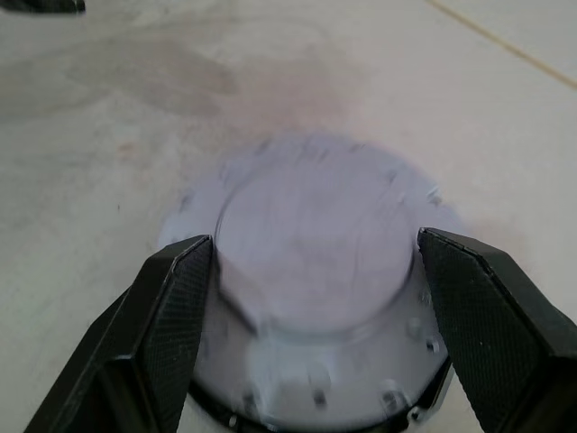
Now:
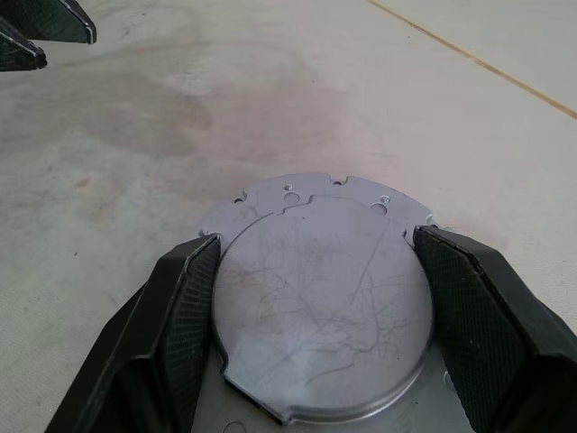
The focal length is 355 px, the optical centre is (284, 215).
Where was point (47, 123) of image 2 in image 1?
[93, 81]
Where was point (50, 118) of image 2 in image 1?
[96, 77]
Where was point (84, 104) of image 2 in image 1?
[125, 66]
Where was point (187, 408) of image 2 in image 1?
on the gripper
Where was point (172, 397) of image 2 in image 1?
on the gripper
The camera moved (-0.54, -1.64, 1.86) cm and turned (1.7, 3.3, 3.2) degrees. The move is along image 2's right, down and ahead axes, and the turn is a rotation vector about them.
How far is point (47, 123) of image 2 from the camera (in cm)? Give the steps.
In image 1: (93, 81)
Lens distortion: small
With the camera's turn undone = (93, 81) rotated by (-1.7, -3.3, -3.2) degrees = (61, 100)
Parallax in y = 100 - 123 = -23 px
Pixels from centre = 100 - 215 = -115 px
Depth = (focal length * move down - pixels from centre * move ahead) / parallax = (355 * (-1.64) - (-115) * 1.86) / (-23) = (-582.2 - (-213.9)) / (-23) = -368.3 / (-23) = 16.0 cm
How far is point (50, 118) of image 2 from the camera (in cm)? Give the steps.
In image 1: (96, 77)
Lens distortion: small
With the camera's turn undone = (96, 77) rotated by (-1.7, -3.3, -3.2) degrees = (64, 96)
Parallax in y = 96 - 118 = -22 px
Pixels from centre = 96 - 215 = -119 px
Depth = (focal length * move down - pixels from centre * move ahead) / parallax = (355 * (-1.64) - (-119) * 1.86) / (-22) = (-582.2 - (-221.34)) / (-22) = -360.86 / (-22) = 16.4 cm
